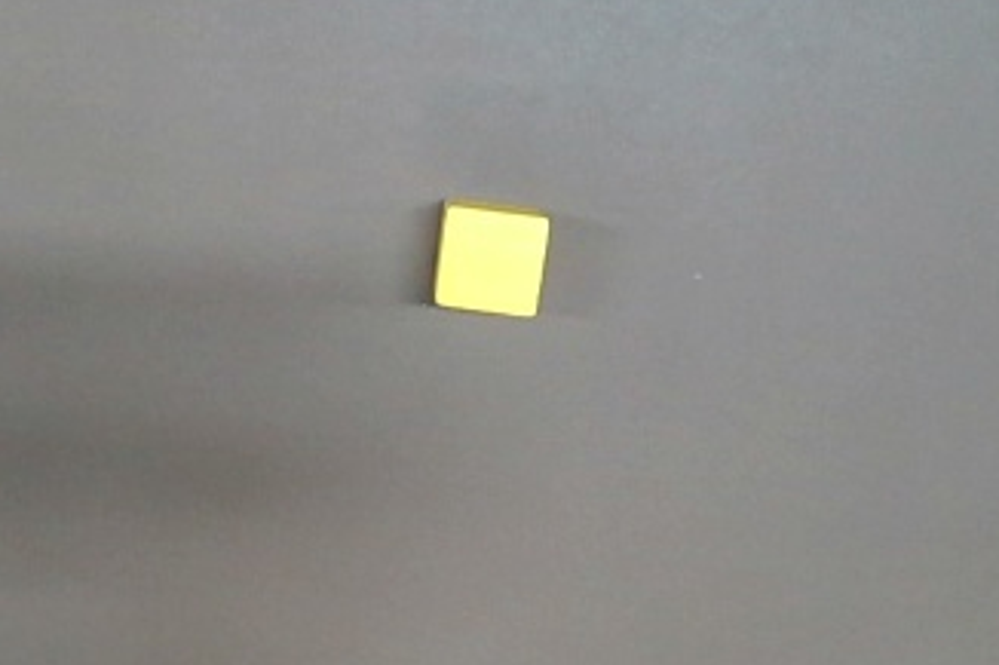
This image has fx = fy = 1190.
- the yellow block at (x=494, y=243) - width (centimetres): 5.0
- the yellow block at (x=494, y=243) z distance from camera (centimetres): 56.9
